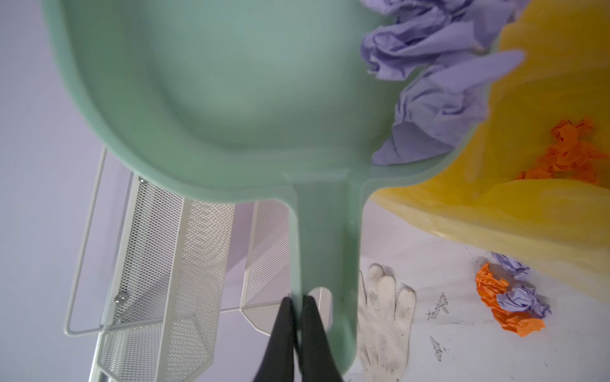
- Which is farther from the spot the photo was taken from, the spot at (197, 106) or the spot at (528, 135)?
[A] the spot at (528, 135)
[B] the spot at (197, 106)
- A
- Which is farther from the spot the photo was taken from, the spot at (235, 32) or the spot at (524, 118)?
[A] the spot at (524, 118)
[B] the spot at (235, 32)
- A
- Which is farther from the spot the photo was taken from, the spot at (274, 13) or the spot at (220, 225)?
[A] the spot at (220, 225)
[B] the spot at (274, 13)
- A
